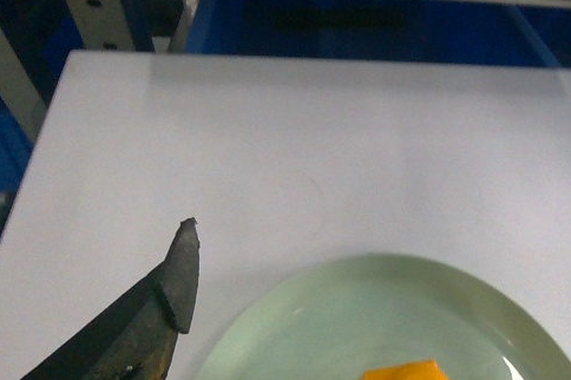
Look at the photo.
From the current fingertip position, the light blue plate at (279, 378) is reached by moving 0.04 m left, 0.12 m down and 0.06 m forward.
